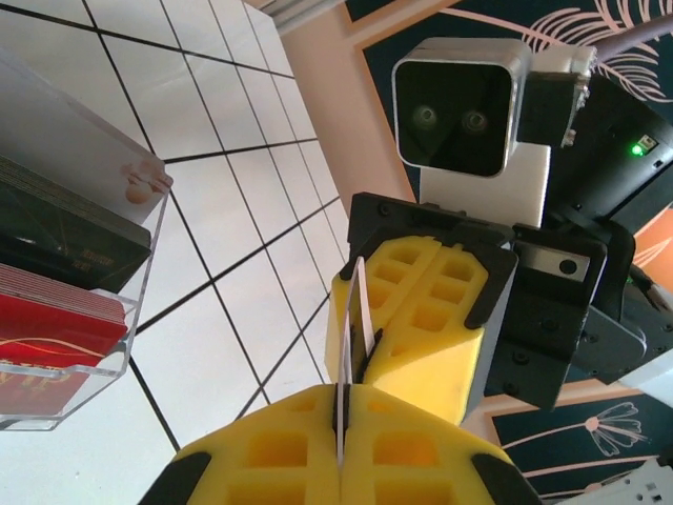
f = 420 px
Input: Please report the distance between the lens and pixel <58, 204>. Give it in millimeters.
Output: 163
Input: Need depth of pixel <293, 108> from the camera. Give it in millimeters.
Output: 616
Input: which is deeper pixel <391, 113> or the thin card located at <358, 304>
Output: pixel <391, 113>
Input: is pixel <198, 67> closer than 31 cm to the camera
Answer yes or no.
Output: no
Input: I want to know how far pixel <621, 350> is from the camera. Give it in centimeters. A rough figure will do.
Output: 22
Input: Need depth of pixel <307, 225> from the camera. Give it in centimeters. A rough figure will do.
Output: 54
